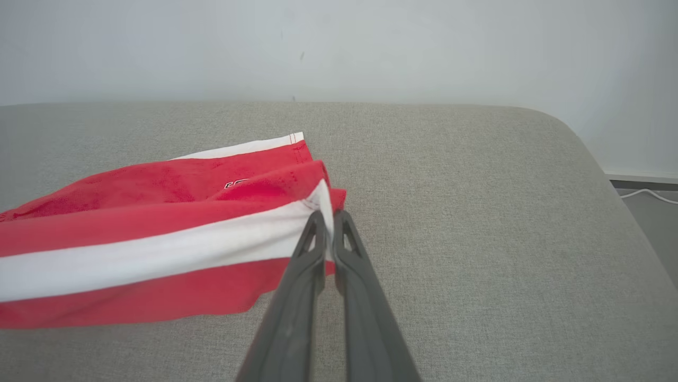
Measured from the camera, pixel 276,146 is 12 inches away.
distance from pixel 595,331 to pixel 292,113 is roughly 16 inches
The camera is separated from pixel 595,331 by 8 inches.
